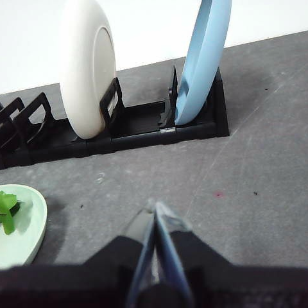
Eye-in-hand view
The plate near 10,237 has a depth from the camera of 32 cm.
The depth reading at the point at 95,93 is 38 cm.
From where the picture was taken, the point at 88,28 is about 34 cm away.
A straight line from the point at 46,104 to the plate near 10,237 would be 26 cm long.
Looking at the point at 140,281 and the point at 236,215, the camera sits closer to the point at 140,281.
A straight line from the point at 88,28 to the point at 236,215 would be 27 cm long.
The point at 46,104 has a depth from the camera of 51 cm.
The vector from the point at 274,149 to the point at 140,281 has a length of 29 cm.
